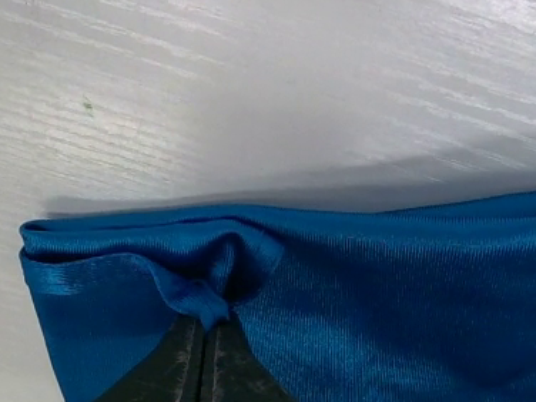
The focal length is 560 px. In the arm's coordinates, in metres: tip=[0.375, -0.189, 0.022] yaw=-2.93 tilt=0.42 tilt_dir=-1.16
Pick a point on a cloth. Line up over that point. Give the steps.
Cloth: at (523, 314)
Where the gripper would land: (212, 307)
Offset right in the image ~ 0.082 m
Offset up in the image ~ 0.004 m
Image right, in the arm's axes = (cos(yaw), sin(yaw)) = (cos(-2.93), sin(-2.93)) = (-0.978, -0.210)
Image up, in the arm's axes = (-sin(yaw), cos(yaw)) = (0.210, -0.978)
Move = offset right * image right + offset up * image up = 0.082 * (-0.978, -0.210) + 0.004 * (0.210, -0.978) = (-0.079, -0.021) m
New position = tip + move = (0.375, -0.189) + (-0.079, -0.021) = (0.296, -0.210) m
Distance to move = sqrt((-0.079)**2 + (-0.021)**2) = 0.082 m
Lined up already (within 0.02 m)? 0.082 >= 0.02, so no
